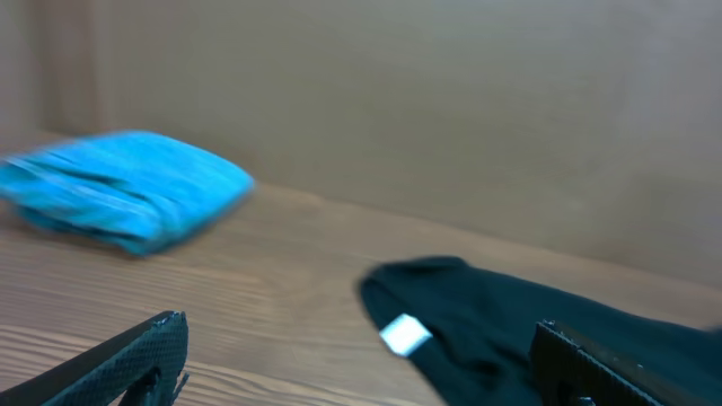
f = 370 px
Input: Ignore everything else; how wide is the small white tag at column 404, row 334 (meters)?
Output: 0.042 meters
